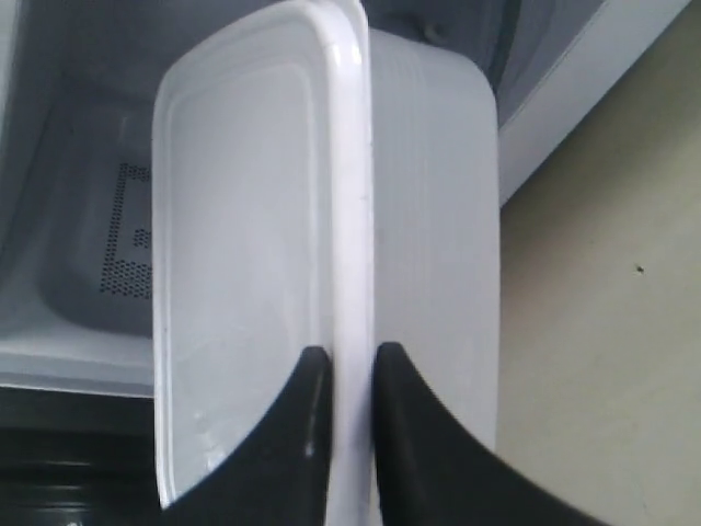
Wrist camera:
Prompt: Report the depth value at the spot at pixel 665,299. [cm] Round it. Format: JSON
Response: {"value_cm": 21}

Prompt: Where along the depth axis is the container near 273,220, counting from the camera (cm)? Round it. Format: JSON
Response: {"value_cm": 16}

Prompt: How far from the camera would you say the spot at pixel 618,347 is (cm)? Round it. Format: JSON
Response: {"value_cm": 22}

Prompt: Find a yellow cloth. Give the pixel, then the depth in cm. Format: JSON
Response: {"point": null, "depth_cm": null}

